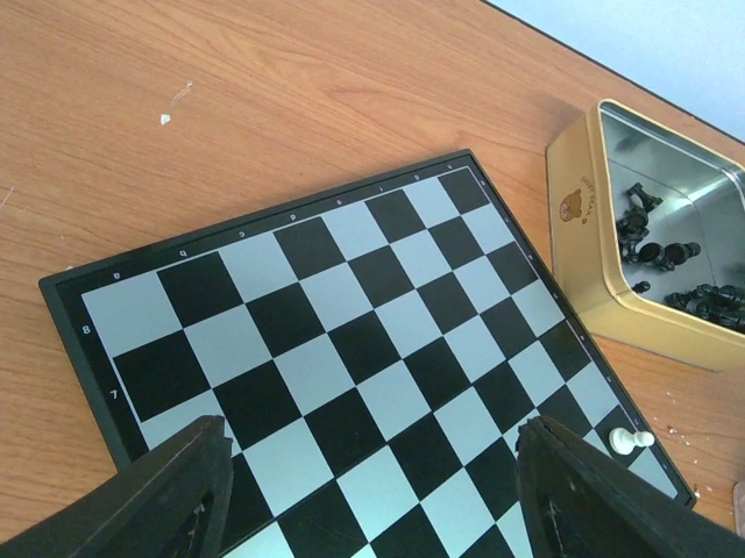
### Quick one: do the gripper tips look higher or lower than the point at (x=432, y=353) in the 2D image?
lower

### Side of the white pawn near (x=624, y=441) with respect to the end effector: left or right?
right

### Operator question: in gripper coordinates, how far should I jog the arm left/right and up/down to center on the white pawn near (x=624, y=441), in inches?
right: 6.0 inches, down: 5.3 inches

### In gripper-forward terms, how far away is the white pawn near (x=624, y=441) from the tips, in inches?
5.5 inches

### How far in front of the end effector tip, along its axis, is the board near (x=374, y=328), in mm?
145 millimeters

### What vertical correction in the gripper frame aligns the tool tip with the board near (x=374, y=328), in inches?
down: 2.3 inches

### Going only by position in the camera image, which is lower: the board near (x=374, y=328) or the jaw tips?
the jaw tips

